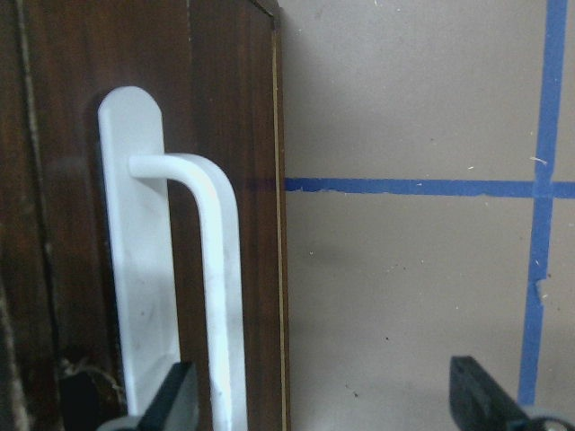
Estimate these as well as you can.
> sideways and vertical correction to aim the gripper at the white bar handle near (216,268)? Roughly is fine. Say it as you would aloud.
Left by four centimetres / up by four centimetres.
